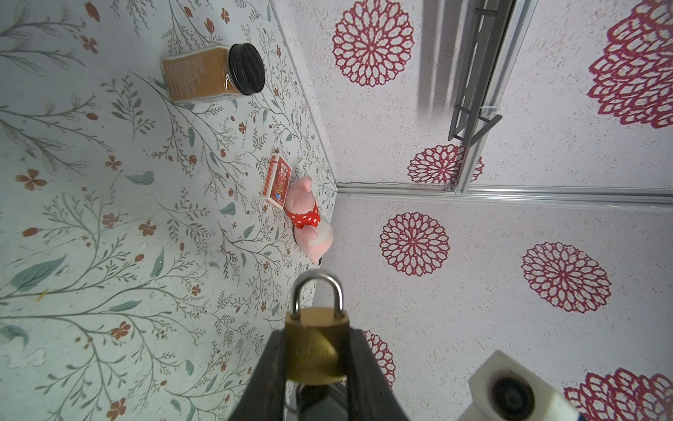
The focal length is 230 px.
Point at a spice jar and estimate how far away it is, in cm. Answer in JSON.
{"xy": [216, 72], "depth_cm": 23.2}
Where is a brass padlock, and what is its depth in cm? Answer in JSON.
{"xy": [316, 326], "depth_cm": 8.8}
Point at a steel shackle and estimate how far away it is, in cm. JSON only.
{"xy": [307, 274], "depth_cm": 9.4}
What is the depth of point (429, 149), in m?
0.687
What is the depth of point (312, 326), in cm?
8.8
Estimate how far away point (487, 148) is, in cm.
62.8
